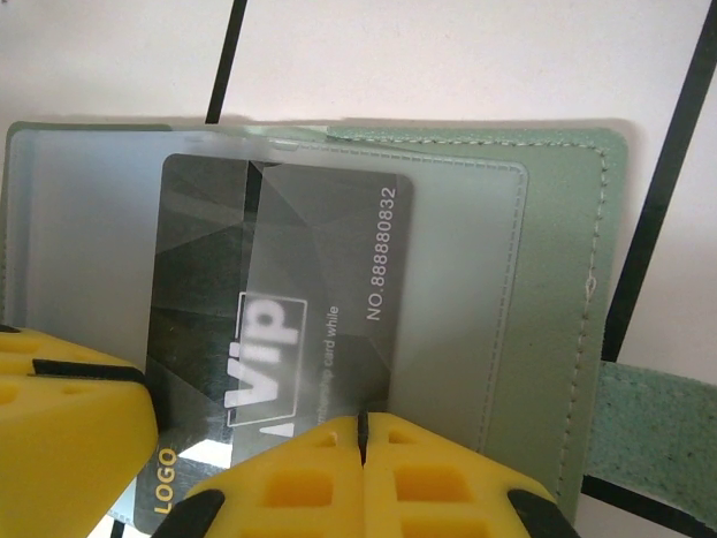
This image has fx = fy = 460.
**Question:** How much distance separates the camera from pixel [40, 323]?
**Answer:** 125 millimeters

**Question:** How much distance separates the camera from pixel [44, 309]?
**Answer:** 125 millimeters

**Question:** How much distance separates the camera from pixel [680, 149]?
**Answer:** 82 millimeters

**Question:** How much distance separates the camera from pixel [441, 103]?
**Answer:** 95 millimeters

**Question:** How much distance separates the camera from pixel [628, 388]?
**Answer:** 80 millimeters

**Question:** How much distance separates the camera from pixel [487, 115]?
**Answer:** 92 millimeters

